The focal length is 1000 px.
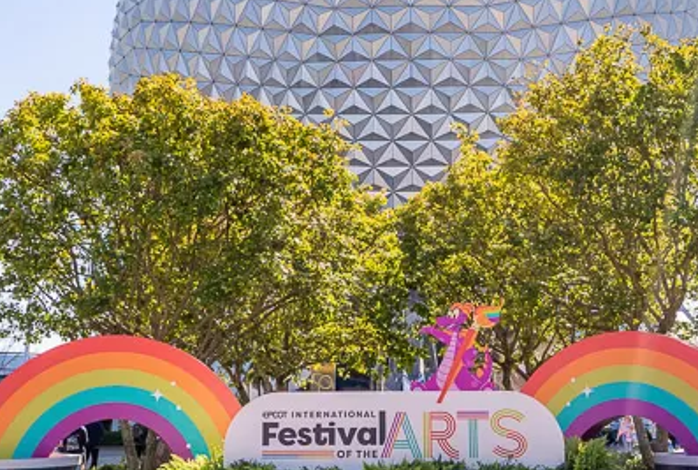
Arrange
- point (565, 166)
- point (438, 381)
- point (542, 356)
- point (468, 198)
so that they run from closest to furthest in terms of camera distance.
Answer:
point (438, 381)
point (565, 166)
point (468, 198)
point (542, 356)

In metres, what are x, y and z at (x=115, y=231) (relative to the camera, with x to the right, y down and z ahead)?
(-5.46, -0.09, 23.66)

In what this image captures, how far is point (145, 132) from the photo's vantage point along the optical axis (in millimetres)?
23023

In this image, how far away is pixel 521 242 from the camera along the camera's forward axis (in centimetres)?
2370

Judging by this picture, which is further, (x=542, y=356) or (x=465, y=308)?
(x=542, y=356)

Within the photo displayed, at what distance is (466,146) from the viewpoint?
29907mm

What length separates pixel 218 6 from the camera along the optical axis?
43.5 m

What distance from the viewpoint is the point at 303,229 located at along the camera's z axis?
24.6 meters

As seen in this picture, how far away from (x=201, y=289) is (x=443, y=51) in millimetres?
21880

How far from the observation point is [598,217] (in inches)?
872

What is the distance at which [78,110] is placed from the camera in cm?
2404

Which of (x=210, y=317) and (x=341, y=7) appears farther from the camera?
(x=341, y=7)

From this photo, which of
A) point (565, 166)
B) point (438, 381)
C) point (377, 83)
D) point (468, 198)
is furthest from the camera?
point (377, 83)

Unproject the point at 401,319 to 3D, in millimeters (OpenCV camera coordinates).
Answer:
(1673, 2647, 31690)

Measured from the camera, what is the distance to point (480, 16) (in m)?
41.8

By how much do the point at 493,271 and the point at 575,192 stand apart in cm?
554

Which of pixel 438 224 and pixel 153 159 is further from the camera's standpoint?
pixel 438 224

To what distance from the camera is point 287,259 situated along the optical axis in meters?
23.7

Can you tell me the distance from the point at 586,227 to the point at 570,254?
1081 millimetres

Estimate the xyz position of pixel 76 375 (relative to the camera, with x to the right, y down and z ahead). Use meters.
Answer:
(-4.19, 2.15, 15.66)

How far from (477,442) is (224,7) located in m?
32.7

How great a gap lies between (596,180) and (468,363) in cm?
720

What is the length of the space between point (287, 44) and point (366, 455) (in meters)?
30.1
